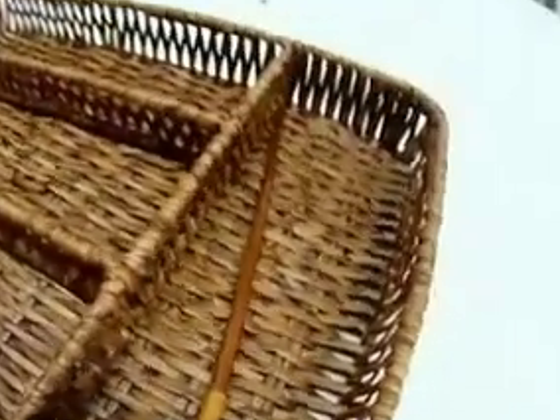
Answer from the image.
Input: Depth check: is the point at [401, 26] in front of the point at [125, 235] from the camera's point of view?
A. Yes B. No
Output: B
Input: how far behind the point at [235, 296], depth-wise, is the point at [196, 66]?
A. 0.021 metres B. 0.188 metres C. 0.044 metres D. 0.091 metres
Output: D
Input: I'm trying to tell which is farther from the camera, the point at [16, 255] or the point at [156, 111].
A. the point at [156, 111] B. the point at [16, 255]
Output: A
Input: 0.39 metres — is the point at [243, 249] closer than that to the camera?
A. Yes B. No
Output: A
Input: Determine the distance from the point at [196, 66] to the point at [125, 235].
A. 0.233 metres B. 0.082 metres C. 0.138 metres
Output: C
